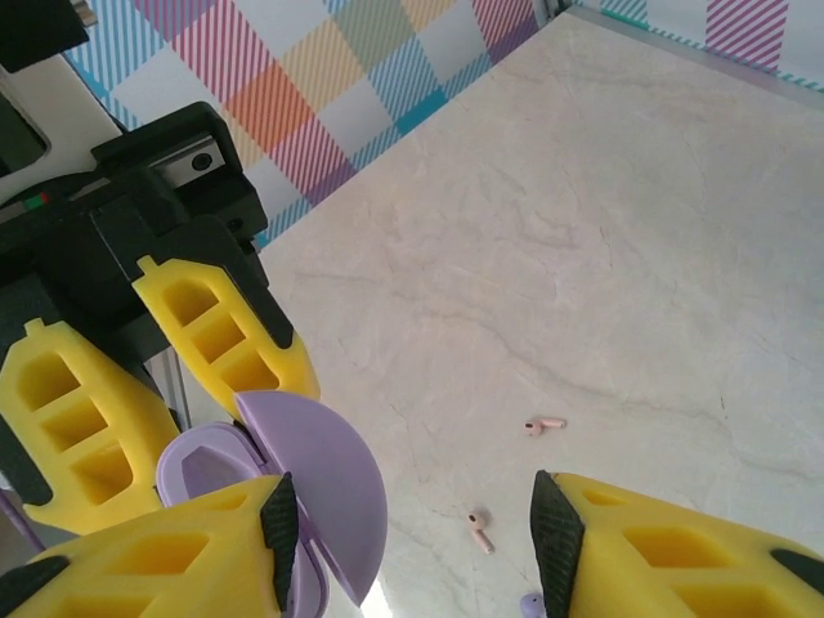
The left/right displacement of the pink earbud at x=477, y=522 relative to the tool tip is five centimetres to the right.
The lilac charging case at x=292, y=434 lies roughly three centimetres from the fingertips.
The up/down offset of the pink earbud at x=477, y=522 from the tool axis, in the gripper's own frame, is twenty-five centimetres down.
